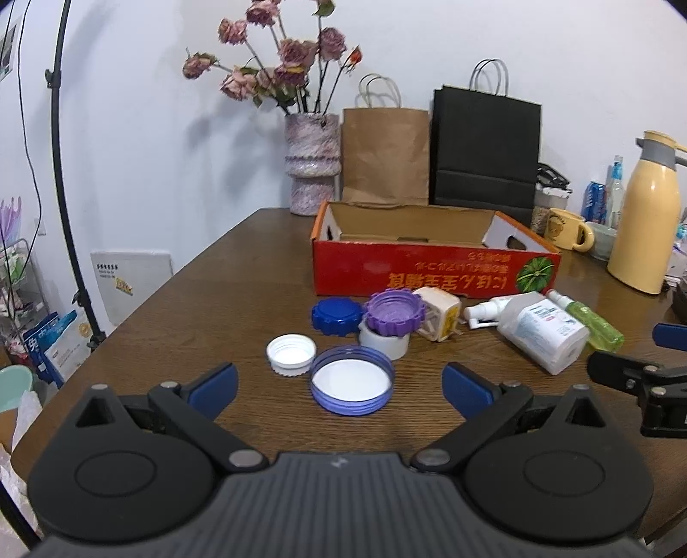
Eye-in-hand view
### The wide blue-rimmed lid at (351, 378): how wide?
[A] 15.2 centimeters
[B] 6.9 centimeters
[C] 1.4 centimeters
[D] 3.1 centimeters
B

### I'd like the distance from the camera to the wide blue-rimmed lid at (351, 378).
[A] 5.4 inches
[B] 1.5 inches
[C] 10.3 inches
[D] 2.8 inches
C

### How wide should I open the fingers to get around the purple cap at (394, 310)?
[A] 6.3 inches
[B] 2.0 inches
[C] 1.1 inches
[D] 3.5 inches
B

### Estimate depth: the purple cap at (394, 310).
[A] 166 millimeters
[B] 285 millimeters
B

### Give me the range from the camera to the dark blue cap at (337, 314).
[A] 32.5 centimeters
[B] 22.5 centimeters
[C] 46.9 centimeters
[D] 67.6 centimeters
A

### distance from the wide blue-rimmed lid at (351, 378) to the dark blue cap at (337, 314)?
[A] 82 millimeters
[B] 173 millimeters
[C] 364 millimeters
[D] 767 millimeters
A

